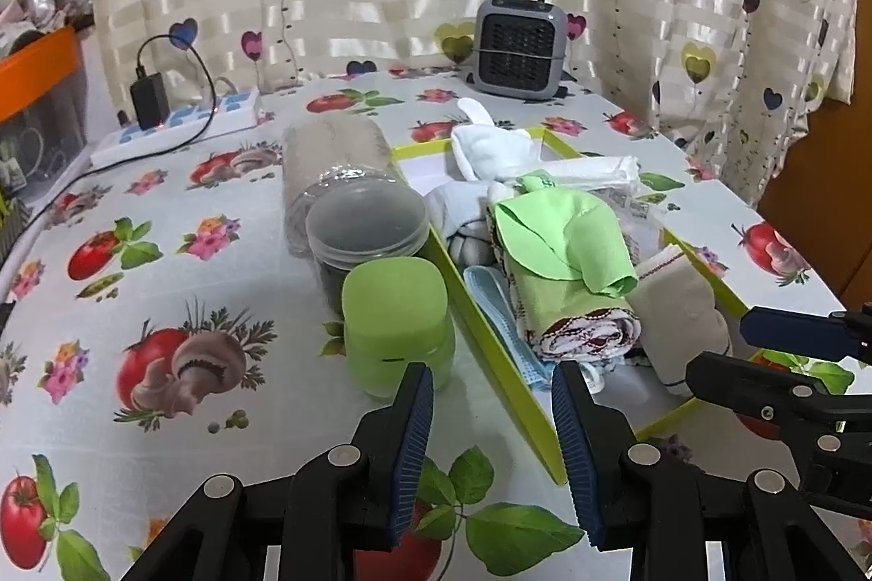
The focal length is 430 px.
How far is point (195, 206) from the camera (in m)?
0.321
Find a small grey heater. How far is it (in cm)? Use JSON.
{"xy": [518, 33], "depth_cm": 47.7}
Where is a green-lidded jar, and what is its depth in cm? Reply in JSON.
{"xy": [395, 298], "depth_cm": 18.4}
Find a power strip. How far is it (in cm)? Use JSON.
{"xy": [238, 111], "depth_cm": 43.0}
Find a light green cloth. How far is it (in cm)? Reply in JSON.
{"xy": [560, 233], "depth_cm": 21.2}
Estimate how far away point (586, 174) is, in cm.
28.5
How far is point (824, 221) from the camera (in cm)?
77.7
